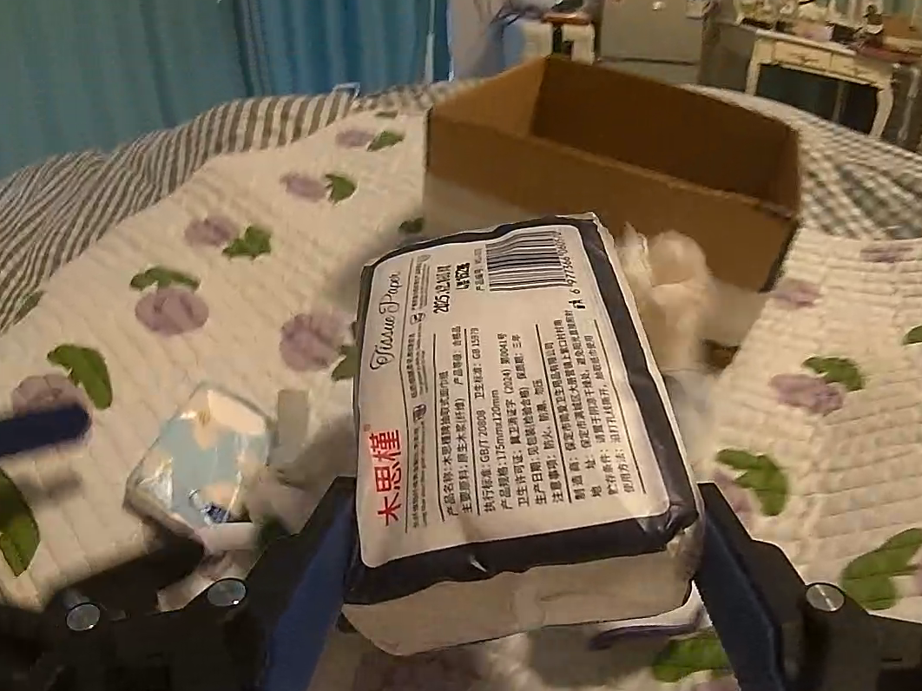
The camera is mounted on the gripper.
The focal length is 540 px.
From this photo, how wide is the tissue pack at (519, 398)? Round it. About 7 cm.
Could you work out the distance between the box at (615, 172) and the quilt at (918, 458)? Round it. About 21 cm.
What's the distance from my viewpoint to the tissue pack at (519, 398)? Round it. About 11 cm.
